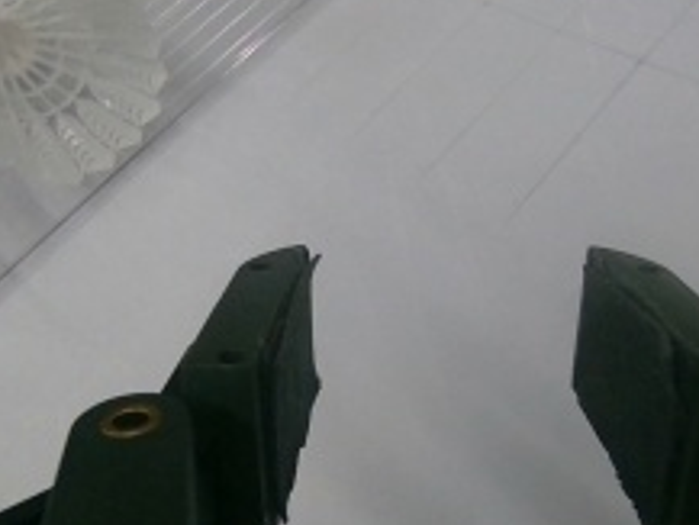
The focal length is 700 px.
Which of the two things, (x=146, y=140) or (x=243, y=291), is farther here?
(x=146, y=140)

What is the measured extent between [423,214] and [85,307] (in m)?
0.107

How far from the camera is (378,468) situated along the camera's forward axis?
6.63 inches

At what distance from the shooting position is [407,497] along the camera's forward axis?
163 mm

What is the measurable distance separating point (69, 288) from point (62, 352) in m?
0.023

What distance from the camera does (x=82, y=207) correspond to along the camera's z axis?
0.241 metres

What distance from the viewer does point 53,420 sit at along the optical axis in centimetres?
19.9

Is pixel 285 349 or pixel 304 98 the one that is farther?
pixel 304 98

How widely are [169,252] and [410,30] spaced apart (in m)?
0.114

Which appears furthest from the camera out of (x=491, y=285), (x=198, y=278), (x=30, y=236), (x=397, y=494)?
(x=30, y=236)

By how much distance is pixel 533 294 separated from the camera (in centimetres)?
18.2

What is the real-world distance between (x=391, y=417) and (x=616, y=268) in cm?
9.3

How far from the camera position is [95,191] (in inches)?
9.57

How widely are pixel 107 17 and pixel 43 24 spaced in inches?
0.80

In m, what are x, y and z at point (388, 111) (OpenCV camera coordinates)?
(0.013, -0.049, 0.230)

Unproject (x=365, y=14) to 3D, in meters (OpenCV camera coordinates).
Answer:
(0.006, -0.090, 0.258)

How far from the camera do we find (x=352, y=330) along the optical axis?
0.190m

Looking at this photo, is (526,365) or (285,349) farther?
(526,365)

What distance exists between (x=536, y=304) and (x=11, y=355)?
0.155 meters

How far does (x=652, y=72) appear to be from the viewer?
0.212 m

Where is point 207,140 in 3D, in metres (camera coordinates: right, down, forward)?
(-0.048, -0.041, 0.243)

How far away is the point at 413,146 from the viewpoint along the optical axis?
0.219m

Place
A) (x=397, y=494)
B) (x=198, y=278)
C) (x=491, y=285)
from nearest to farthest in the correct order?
(x=397, y=494) → (x=491, y=285) → (x=198, y=278)
